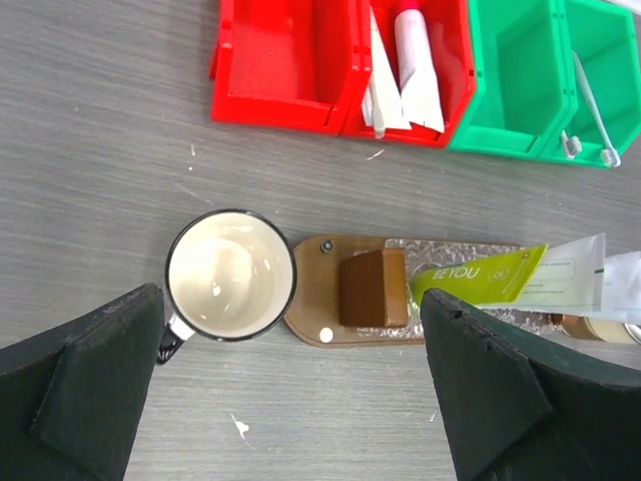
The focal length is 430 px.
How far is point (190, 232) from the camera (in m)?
0.284
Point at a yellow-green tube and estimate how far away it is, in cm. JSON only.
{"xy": [475, 279], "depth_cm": 28.4}
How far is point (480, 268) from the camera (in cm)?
28.7
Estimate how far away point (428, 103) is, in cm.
42.2
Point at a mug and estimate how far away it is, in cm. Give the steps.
Location: (229, 275)
Edge pixels: (225, 339), (236, 209)
Size in pixels = √((236 - 225)² + (339 - 209)²) = 130 px
Actual size ≈ 8.7 cm
Distance from the camera = focal length × actual size / size in pixels = 430 × 8.7 / 130 = 28.8 cm
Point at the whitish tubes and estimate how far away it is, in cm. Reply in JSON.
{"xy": [620, 286], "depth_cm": 28.8}
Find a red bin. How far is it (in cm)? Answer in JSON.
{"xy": [274, 60], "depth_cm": 43.0}
